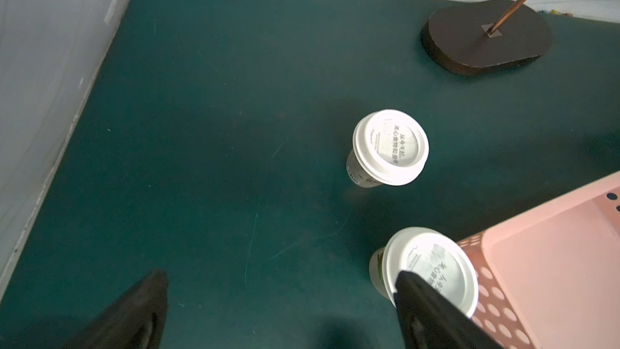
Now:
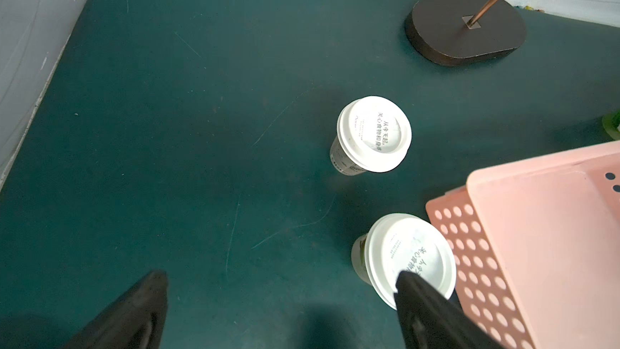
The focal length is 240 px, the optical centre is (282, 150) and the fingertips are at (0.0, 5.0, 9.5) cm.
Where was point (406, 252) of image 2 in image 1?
[425, 266]
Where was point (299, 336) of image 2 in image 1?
out of view
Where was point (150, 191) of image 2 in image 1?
[174, 202]
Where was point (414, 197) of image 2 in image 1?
[433, 211]
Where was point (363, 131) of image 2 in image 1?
[379, 144]
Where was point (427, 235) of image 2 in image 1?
[447, 251]
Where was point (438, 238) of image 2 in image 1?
[459, 254]
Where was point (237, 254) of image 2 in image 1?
[255, 264]
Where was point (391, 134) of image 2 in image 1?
[407, 147]
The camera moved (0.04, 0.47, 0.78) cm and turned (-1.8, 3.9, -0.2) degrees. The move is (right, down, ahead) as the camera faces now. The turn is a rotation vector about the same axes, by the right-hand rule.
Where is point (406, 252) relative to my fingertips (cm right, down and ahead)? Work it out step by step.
In image 1: (425, 266)
Lens distortion: small
With the camera's turn undone = (425, 266) rotated by (1.8, -3.9, 0.2) degrees = (402, 253)
Disparity in x = 402 - 406 = -4 px, too small to triangulate
Estimated depth: about 19.6 cm
Right of the camera: about 10.2 cm
Down from the camera: about 7.8 cm
Offset = (right, down, depth) - fingertips = (10.2, 7.8, 19.6) - (0.0, 5.0, 9.5) = (10.2, 2.8, 10.1) cm
Is that point where the fingertips would close? no
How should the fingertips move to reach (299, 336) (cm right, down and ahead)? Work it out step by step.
In image 1: out of view, so can't triangulate
Estimated depth: about 22.9 cm
Right of the camera: about 1.6 cm
Down from the camera: about 16.7 cm
Offset = (right, down, depth) - fingertips = (1.6, 16.7, 22.9) - (0.0, 5.0, 9.5) = (1.6, 11.7, 13.4) cm
Is that point where the fingertips would close? no
